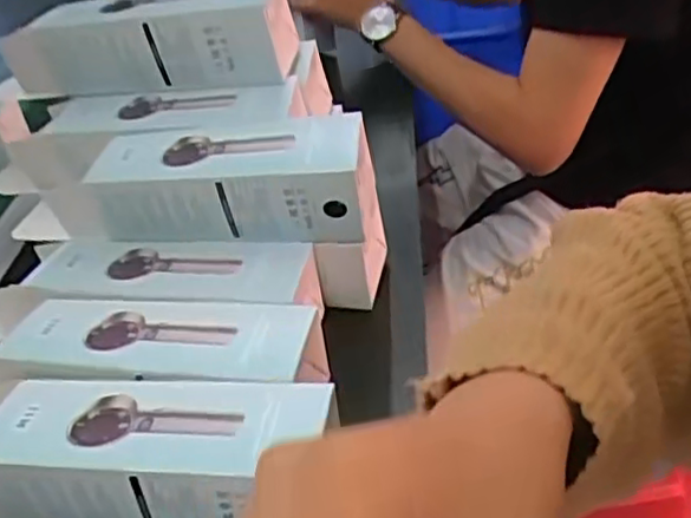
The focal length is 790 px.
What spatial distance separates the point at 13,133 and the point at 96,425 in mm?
406

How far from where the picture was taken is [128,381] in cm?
41.5

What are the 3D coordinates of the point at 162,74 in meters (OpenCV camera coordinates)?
(-0.124, -0.126, 0.552)

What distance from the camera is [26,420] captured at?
0.395 metres

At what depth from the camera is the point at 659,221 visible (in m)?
0.352

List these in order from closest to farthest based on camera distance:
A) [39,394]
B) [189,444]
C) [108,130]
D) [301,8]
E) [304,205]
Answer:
1. [189,444]
2. [39,394]
3. [304,205]
4. [108,130]
5. [301,8]

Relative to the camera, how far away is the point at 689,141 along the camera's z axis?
2.768 ft

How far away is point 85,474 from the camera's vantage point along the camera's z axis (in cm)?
37.3

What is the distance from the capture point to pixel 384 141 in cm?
69.0

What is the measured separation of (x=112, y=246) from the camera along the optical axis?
521 millimetres

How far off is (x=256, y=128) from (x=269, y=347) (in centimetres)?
15.1

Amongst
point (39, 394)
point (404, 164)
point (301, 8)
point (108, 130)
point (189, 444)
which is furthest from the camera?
point (301, 8)

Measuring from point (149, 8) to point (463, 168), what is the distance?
59.6 cm

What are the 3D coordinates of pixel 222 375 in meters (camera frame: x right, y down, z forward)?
(-0.061, 0.059, 0.412)

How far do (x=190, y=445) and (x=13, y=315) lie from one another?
184 mm

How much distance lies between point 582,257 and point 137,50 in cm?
35.0

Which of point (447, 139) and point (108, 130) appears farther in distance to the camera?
point (447, 139)

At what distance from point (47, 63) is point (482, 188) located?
1.794 feet

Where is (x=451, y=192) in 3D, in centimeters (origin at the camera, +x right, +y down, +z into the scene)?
(14.2, -8.9, 105.1)

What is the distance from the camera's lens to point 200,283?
0.475 meters

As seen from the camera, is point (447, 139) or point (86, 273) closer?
point (86, 273)

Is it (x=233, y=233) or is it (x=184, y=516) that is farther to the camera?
(x=233, y=233)

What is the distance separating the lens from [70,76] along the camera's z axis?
21.97 inches
